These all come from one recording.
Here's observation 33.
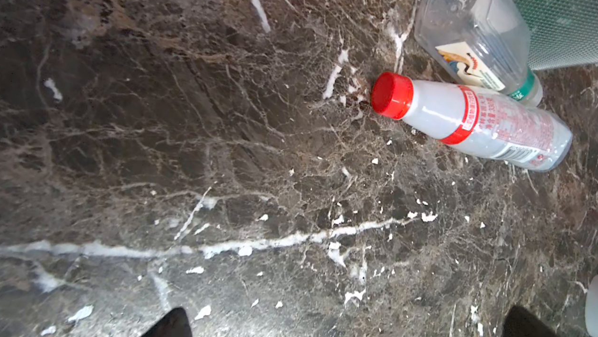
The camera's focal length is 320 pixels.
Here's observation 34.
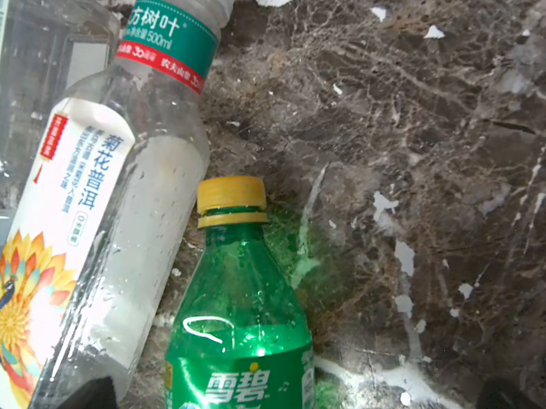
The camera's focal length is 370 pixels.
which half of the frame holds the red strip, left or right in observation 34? left
